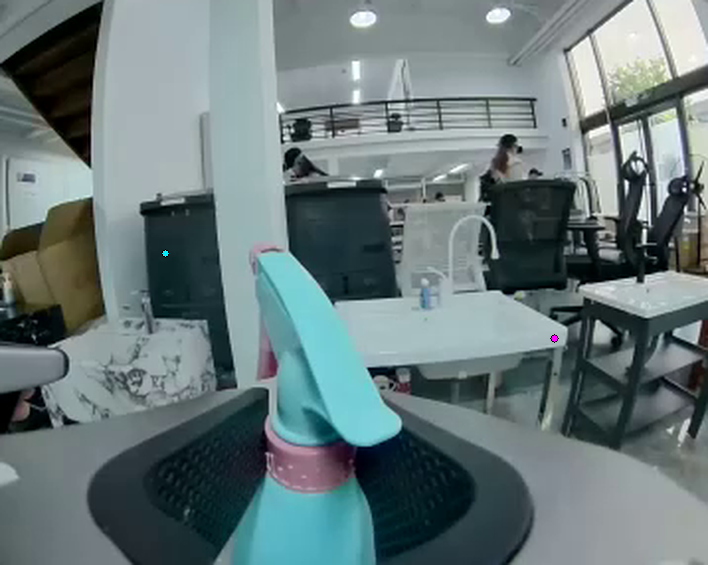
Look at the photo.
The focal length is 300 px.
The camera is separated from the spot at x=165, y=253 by one hundred thirty-one centimetres.
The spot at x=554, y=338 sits eighty-one centimetres from the camera.
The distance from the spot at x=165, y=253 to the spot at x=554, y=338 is one hundred sixty-four centimetres.
